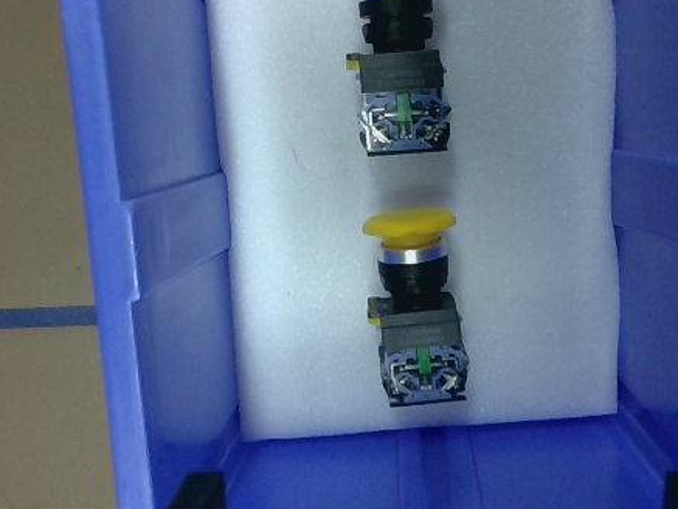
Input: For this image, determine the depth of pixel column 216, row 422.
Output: 29.8 centimetres.
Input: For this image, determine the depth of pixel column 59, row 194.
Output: 35.4 centimetres.
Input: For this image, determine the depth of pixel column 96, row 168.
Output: 21.3 centimetres.
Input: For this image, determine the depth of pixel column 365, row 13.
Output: 27.6 centimetres.
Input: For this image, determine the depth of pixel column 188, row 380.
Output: 26.6 centimetres.
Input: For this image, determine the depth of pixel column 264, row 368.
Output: 32.9 centimetres.
